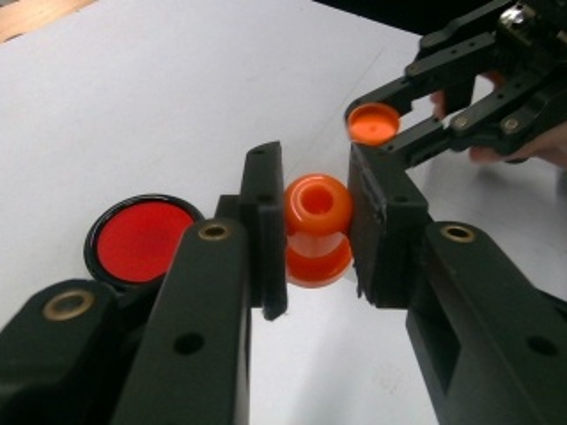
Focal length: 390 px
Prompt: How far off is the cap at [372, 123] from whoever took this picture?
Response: Looks like 20.3 cm.

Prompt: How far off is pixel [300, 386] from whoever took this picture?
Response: Looks like 19.0 cm.

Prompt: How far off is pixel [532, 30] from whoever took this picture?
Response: Looks like 18.9 cm.

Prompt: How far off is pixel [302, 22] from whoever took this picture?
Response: Looks like 43.8 cm.

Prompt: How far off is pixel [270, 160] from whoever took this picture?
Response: Looks like 9.9 cm.

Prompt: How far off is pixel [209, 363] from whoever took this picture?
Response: Looks like 4.9 cm.

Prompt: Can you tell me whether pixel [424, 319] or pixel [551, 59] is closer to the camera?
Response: Pixel [424, 319] is nearer the lens.

